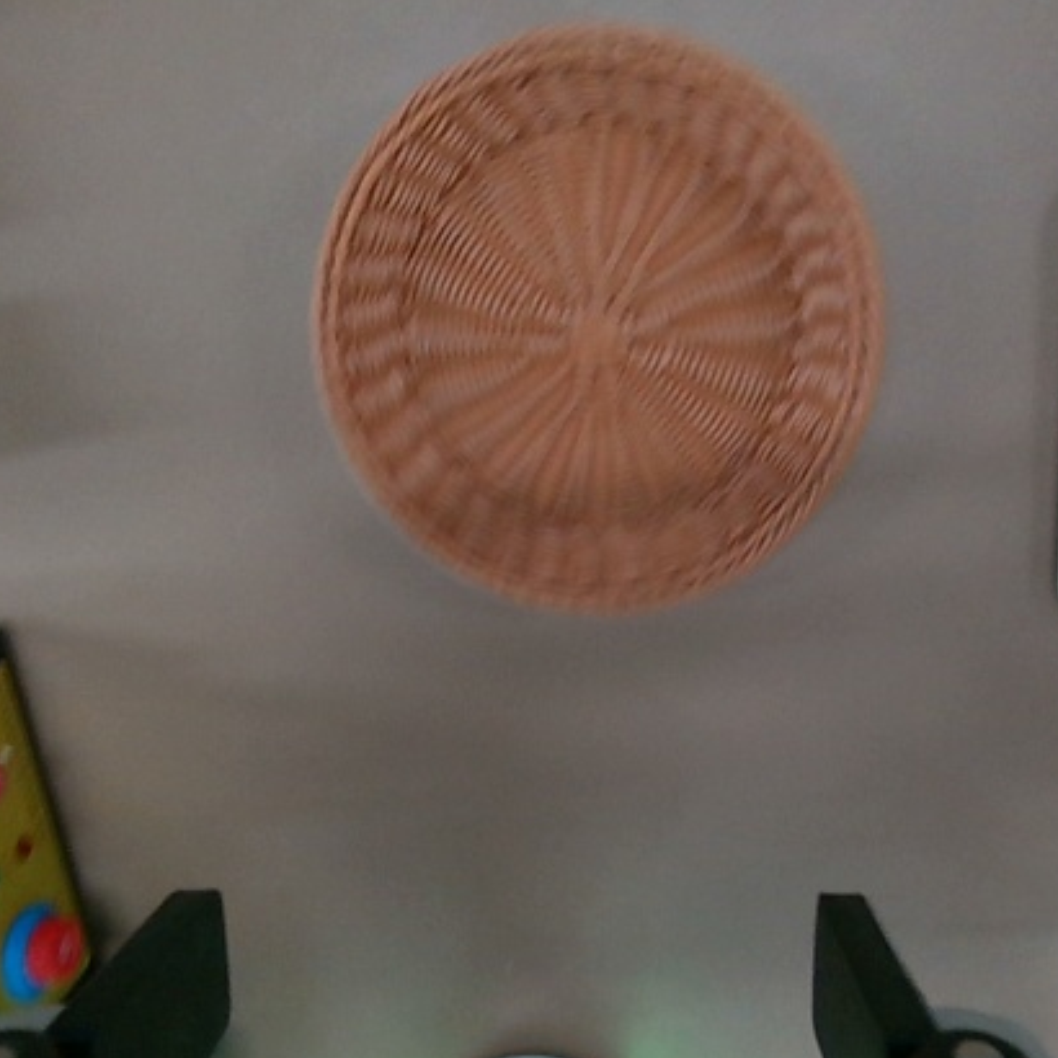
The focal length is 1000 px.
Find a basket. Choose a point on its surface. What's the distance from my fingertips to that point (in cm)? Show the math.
Where the fingertips would meet: at (528, 909), depth ≈ 16.3 cm
Basket: at (597, 321), depth ≈ 55.4 cm
Forward = object depth - fingertip depth = 55.4 - 16.3 = 39.1 cm
Right of the fingertips ≈ 0.9 cm
Down from the fingertips ≈ -20.1 cm
Total distance = sqrt(forward^2 + right^2 + down^2) = sqrt(39.1^2 + 0.9^2 + (-20.1)^2) = 44.0 cm
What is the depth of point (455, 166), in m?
0.521
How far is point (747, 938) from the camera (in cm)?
69.3
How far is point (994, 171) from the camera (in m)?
0.530
